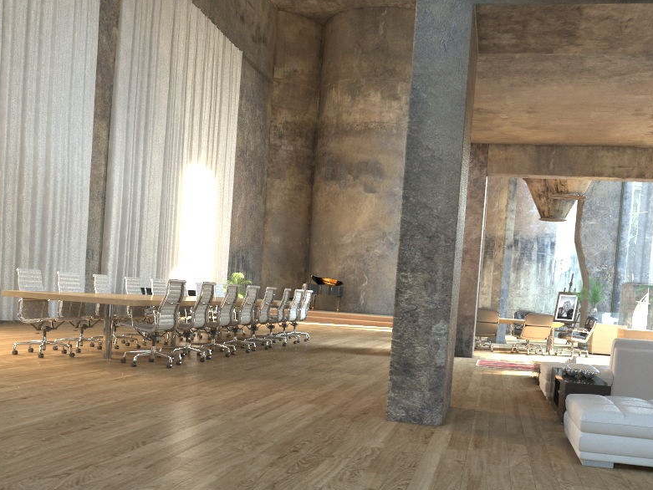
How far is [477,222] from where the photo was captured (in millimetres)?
13296

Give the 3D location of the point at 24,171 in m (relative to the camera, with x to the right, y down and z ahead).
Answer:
(-5.61, -1.33, 14.02)

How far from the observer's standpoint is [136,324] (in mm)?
8562

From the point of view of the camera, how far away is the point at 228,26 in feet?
79.6

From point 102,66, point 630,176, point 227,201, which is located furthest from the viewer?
point 227,201

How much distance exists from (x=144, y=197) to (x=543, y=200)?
1140 centimetres

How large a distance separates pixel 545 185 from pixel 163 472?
1954 cm

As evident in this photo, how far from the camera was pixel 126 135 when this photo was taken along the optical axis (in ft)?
58.5

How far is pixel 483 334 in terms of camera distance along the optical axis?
15.3 metres

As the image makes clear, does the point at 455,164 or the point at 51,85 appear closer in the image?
the point at 455,164

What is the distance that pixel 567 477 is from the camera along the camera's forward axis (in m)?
4.16

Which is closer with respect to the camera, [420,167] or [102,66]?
[420,167]

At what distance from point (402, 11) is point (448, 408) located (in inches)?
933

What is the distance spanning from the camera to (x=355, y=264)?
89.9ft

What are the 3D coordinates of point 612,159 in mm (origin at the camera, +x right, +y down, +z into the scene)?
(4945, -1466, 12864)

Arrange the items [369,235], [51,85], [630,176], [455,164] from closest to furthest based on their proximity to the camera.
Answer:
1. [455,164]
2. [630,176]
3. [51,85]
4. [369,235]

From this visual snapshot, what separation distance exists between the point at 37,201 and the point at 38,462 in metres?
11.5

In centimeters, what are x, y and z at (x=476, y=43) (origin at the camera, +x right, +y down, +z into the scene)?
(130, -172, 657)

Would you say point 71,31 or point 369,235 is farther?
point 369,235

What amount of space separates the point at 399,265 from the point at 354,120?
74.2ft

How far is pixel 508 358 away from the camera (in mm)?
13684

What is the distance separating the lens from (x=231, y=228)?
25134 millimetres

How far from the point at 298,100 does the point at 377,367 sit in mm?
20596
